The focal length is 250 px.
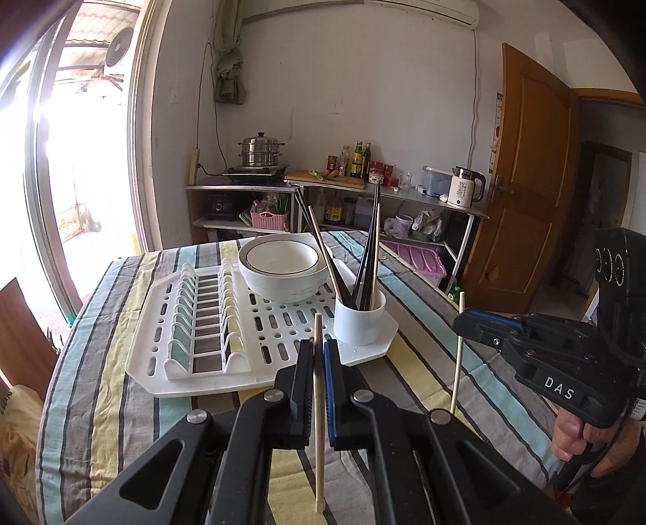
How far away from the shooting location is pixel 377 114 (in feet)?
4.524

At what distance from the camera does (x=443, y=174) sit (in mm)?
1317

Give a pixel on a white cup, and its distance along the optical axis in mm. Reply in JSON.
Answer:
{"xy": [359, 323], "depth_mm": 314}

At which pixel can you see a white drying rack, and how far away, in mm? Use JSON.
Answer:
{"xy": [210, 376], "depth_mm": 267}

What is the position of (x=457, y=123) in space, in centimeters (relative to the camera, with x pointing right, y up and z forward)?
(97.0, 112.4, 128.8)

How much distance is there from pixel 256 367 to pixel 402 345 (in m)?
0.217

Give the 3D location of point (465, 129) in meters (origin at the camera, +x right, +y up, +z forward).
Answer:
(1.039, 1.095, 1.299)

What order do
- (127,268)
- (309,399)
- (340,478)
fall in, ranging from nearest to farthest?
(309,399)
(340,478)
(127,268)

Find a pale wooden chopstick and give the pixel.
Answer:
(319,465)

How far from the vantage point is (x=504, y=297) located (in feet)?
5.084

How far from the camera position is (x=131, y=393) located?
8.85 inches

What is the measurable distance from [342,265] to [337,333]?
202mm

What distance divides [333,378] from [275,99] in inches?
75.16

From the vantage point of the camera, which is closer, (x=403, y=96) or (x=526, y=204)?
(x=526, y=204)

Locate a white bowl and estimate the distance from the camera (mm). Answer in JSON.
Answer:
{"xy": [283, 279], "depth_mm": 342}

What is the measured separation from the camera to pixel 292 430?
0.069 meters

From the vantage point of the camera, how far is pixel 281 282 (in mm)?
345

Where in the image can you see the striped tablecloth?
(121, 404)

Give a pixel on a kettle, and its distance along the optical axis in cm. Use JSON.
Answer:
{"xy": [464, 188], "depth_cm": 113.9}

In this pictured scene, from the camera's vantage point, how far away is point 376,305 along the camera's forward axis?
1.148ft

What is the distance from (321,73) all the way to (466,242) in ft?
4.929

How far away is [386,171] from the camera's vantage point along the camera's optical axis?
152.9 centimetres

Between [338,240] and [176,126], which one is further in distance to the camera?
[176,126]
